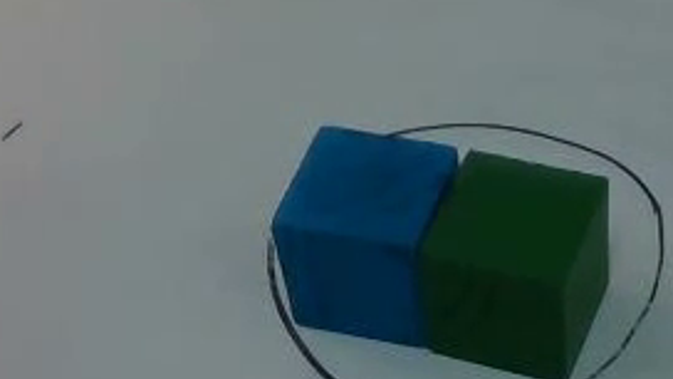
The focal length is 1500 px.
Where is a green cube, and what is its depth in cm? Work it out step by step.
Pixel: (513, 258)
Opposite edges: (491, 364), (538, 164)
Apparent size = sqrt((538 - 491)^2 + (364 - 164)^2) = 205 px
Physical size ≈ 6.7 cm
Depth = focal length * physical size / apparent size = 1500 * 6.7 / 205 = 49.0 cm
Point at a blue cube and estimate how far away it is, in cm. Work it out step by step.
Pixel: (355, 214)
Opposite edges: (340, 330), (376, 135)
Apparent size = sqrt((376 - 340)^2 + (330 - 135)^2) = 198 px
Physical size ≈ 6.6 cm
Depth = focal length * physical size / apparent size = 1500 * 6.6 / 198 = 50.0 cm
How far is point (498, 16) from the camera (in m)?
0.634
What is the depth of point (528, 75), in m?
0.607
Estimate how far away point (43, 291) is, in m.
0.539
